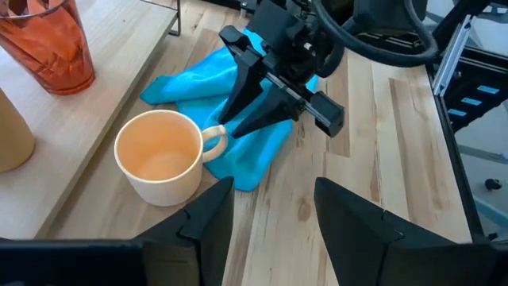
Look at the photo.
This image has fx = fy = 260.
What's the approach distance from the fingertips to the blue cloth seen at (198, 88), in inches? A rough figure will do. Approximately 12 inches.
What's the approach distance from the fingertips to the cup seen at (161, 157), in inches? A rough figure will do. Approximately 8 inches.
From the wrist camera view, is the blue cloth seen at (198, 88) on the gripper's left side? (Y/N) Y
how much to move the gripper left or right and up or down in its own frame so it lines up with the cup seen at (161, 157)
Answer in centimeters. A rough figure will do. Move 13 centimeters left and 7 centimeters down.
